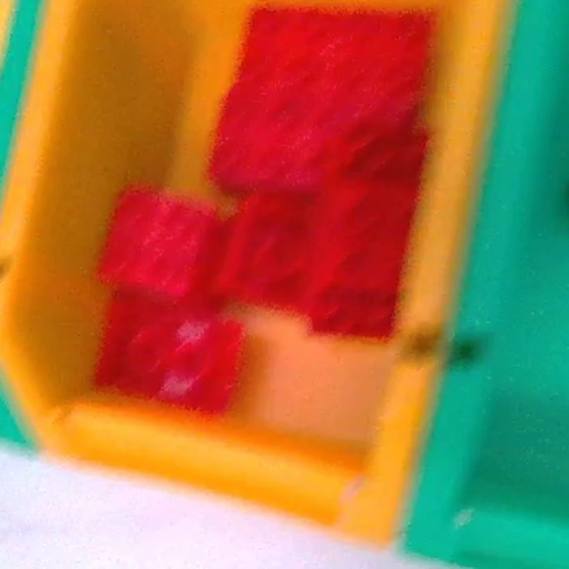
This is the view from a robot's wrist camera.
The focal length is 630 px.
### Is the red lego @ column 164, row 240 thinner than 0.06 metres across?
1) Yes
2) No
1

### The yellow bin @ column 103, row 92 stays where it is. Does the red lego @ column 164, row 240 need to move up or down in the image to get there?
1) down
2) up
2

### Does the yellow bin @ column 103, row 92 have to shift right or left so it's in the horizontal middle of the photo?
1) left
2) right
2

